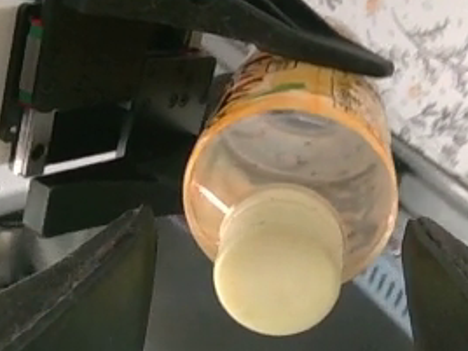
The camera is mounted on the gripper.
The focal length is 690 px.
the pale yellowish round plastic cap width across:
2.9 centimeters
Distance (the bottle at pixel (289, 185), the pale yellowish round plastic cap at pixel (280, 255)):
2.5 centimeters
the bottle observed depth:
17.5 centimeters
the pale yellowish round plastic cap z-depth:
15.5 centimeters
